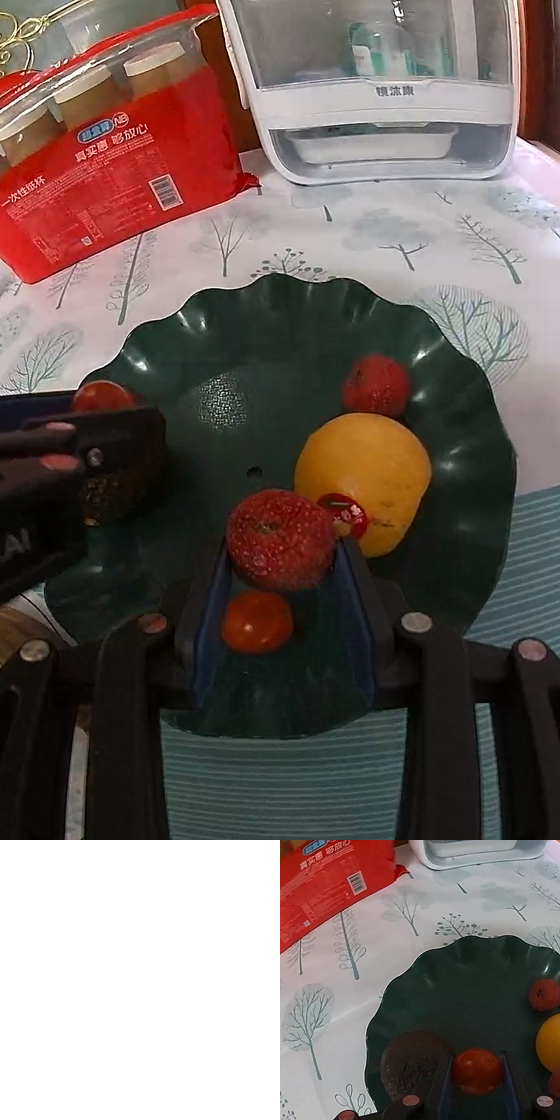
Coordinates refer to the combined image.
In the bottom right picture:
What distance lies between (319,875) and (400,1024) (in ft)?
0.778

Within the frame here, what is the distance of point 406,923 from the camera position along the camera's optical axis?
0.941 feet

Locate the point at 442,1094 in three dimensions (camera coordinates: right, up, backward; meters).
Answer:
(0.008, -0.048, -0.081)

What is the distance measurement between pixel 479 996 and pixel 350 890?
0.257 meters

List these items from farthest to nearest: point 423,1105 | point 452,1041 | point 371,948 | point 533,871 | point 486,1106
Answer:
point 533,871
point 371,948
point 452,1041
point 486,1106
point 423,1105

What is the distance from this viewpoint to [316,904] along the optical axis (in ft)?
0.962

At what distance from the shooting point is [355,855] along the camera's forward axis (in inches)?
10.23

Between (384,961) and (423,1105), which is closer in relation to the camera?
(423,1105)

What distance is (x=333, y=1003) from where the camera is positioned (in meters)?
0.248

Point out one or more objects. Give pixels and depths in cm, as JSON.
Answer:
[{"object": "bumpy red fruit", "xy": [544, 994], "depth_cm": 17.1}, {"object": "small red tomato", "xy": [478, 1071], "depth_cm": 9.8}, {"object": "dark green scalloped plate", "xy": [468, 987], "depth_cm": 21.0}, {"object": "dark avocado", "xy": [414, 1063], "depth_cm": 14.0}]

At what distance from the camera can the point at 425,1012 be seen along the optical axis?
0.206m

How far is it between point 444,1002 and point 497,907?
161 mm

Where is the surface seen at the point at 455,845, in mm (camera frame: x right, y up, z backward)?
(44, 224, -302)

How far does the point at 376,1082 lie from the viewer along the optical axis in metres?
0.169

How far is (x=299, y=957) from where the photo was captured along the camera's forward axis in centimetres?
30.5

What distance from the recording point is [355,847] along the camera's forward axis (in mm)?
248

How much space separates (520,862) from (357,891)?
0.292 meters

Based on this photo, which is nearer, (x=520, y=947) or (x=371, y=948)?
(x=520, y=947)
